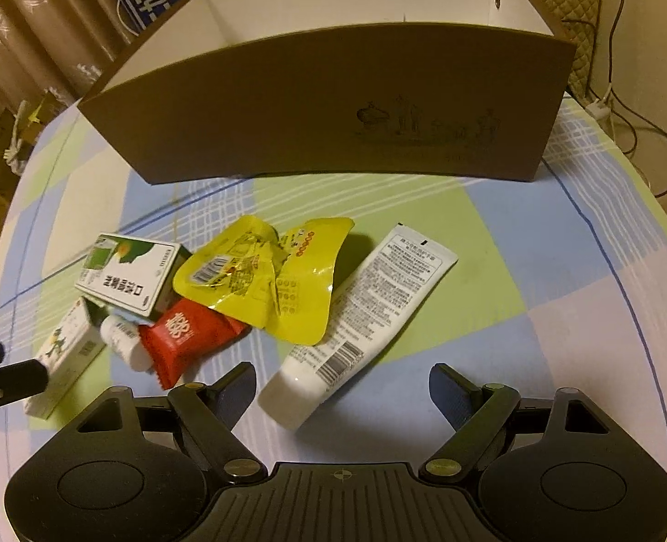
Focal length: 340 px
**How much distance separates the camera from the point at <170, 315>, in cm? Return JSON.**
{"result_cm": 20.0}

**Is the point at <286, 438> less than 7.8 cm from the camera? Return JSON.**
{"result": false}

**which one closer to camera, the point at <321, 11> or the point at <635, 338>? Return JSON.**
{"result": "point at <635, 338>"}

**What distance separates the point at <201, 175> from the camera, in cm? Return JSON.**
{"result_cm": 27.7}

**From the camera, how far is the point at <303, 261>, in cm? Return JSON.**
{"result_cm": 18.7}

